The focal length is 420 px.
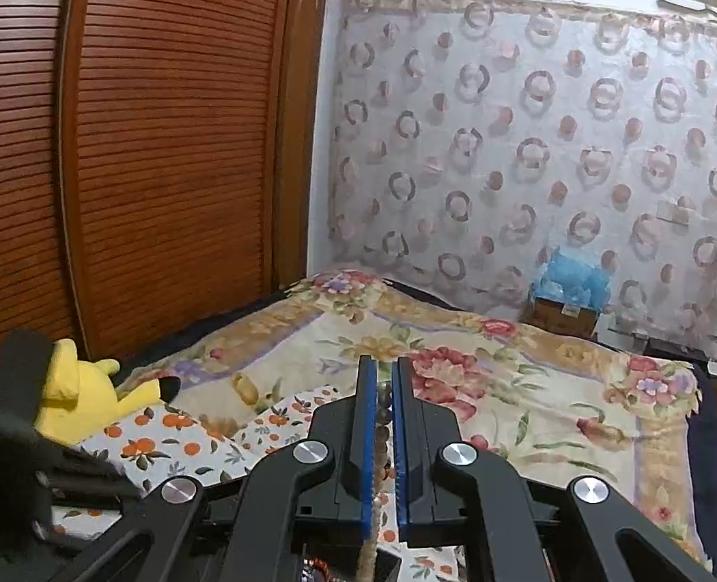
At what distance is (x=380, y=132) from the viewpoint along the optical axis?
2.11 m

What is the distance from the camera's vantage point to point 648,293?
1631 mm

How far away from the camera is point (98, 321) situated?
91.5 cm

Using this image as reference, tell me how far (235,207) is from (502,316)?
4.774 feet

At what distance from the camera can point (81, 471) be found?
19.1 centimetres

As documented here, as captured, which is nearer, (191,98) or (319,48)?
(191,98)

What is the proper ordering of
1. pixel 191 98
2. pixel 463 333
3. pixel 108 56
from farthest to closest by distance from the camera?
pixel 463 333
pixel 191 98
pixel 108 56

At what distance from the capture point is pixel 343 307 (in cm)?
141.0

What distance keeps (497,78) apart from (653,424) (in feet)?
5.29

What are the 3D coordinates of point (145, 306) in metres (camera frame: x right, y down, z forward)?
(-0.581, 0.047, 1.047)

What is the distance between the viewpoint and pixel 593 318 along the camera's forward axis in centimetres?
163.3

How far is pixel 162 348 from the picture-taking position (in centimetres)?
103.1

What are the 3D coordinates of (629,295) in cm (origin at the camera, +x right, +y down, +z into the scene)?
(127.4, 3.9, 169.7)

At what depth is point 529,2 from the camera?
150.5cm

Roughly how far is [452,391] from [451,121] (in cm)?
139.7

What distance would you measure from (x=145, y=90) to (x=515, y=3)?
1677mm

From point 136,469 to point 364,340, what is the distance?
0.91 meters

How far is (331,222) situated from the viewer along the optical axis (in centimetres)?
244.4

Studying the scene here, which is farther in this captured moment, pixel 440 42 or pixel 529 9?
pixel 440 42

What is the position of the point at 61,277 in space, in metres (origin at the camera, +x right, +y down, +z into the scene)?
(-0.717, -0.021, 0.828)

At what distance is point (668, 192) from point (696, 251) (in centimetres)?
30.7

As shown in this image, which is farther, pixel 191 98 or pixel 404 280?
pixel 404 280

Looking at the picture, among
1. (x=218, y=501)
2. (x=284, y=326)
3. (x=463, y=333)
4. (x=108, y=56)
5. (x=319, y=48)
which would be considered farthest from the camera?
(x=319, y=48)
